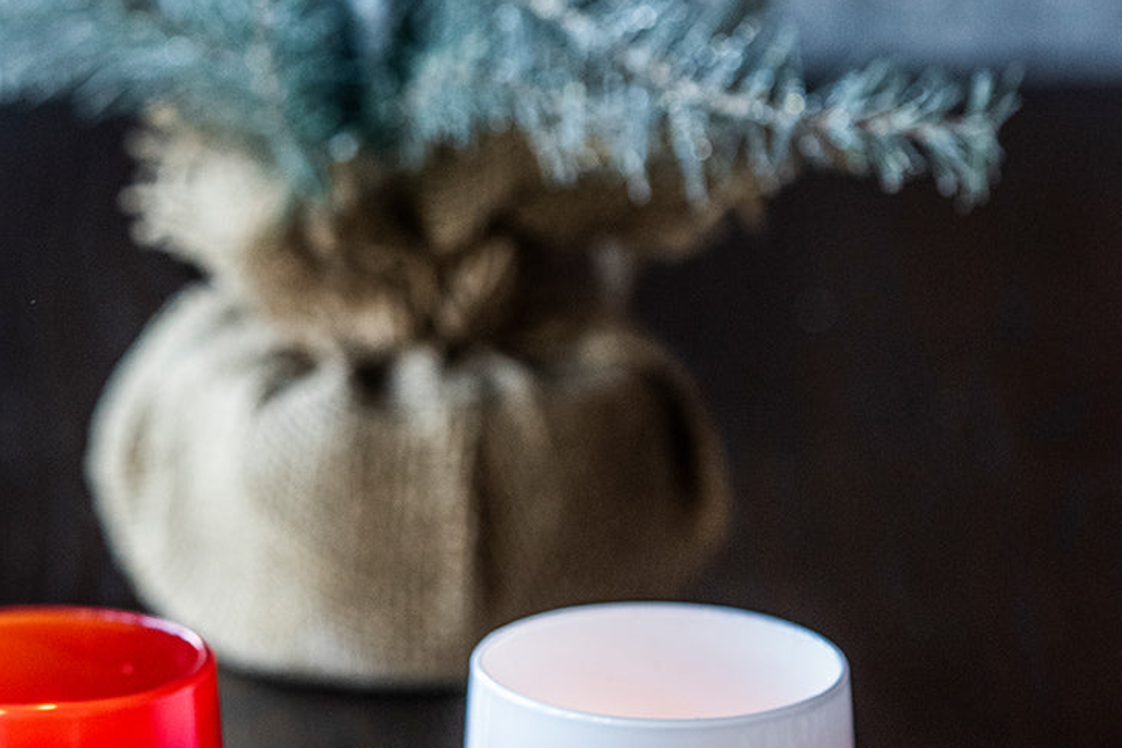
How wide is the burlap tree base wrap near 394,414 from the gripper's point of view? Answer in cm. That'd be about 17.7 centimeters.
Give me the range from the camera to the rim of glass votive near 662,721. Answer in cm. The camera is 74.9 centimeters from the rim of glass votive near 662,721.
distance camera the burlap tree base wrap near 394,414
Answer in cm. I'd say 105.0 centimeters.
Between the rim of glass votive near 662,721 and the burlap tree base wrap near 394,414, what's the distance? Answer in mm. My estimate is 314 millimeters.
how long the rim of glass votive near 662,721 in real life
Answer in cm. Best guess, 8.2 centimeters.
